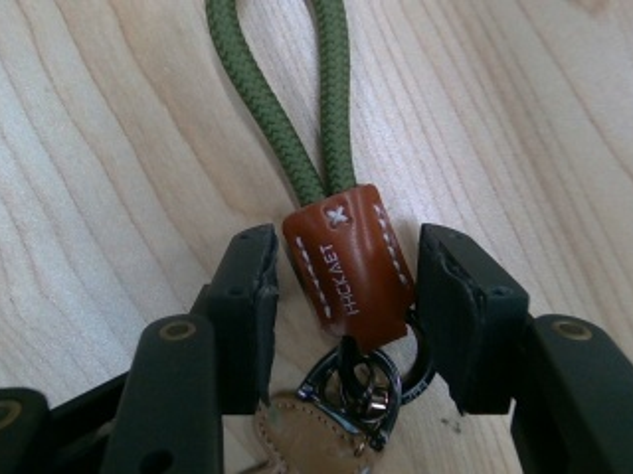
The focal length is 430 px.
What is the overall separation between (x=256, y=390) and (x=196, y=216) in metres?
0.052

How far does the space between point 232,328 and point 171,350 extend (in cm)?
1.1

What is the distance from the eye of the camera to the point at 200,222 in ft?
0.363

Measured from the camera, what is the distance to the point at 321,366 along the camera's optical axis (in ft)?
0.365

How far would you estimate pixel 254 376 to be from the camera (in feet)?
0.243

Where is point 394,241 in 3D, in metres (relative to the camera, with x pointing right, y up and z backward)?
(0.019, -0.001, -0.106)

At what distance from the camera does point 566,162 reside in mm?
114

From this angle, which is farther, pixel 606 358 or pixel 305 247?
pixel 305 247

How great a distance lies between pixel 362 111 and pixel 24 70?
85 mm

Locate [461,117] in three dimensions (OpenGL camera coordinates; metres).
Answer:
(0.038, 0.031, -0.112)

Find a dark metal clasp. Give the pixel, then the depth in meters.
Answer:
[361,382], 0.113 meters

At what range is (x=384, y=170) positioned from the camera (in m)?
0.112

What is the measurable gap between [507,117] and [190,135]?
8.2 cm

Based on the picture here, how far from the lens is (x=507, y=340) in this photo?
7.1 cm

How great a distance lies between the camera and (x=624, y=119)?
4.48 inches

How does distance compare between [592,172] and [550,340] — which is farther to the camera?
[592,172]

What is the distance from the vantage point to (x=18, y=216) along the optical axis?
0.355 feet
